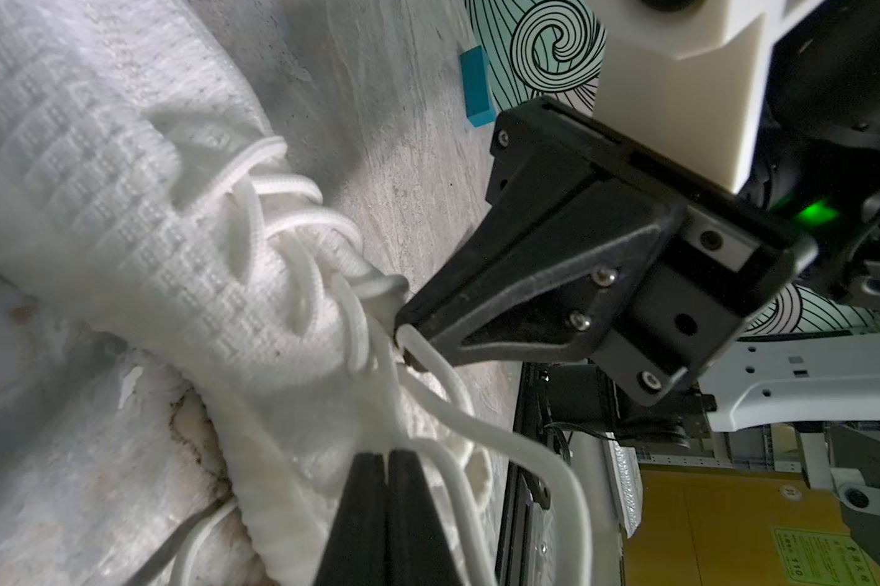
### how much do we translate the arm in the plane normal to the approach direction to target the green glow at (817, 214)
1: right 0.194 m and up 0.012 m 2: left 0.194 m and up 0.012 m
1

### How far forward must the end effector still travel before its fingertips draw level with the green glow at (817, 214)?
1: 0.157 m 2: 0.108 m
2

